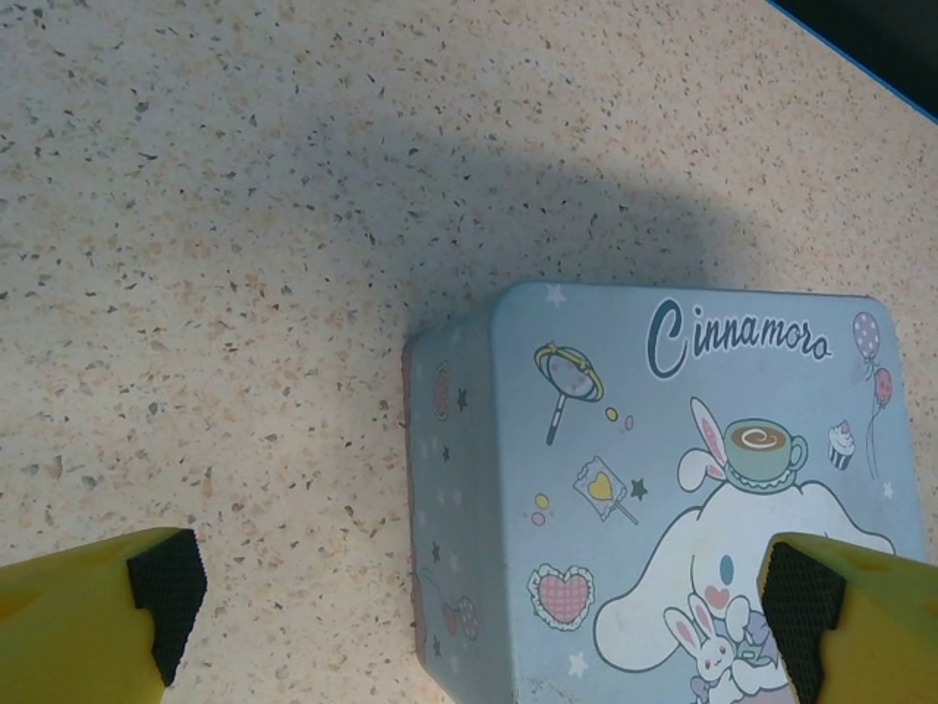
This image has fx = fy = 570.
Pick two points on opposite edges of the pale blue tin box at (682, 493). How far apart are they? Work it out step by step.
Real span ~ 18.3 cm
Edge pixels: (411, 493), (915, 493)
Span in the image = 915 - 411 = 504 px
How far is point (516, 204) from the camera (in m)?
0.239
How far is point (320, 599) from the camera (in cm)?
18.7
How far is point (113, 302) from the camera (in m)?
0.172
